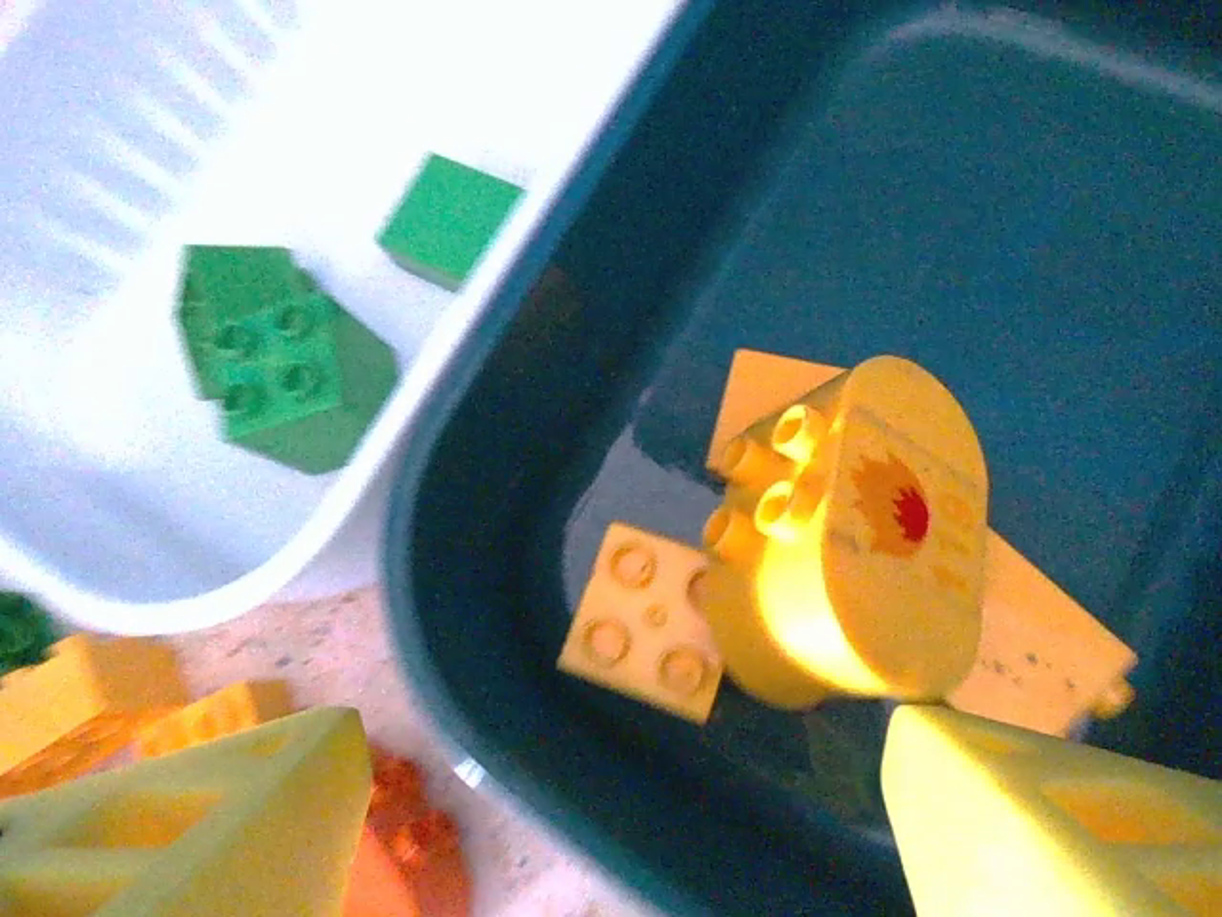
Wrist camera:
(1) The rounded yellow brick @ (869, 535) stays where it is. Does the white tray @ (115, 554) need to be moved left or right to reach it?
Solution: right
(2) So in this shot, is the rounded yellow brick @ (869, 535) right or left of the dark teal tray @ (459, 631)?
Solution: right
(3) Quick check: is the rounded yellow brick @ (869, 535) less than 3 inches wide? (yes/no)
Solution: yes
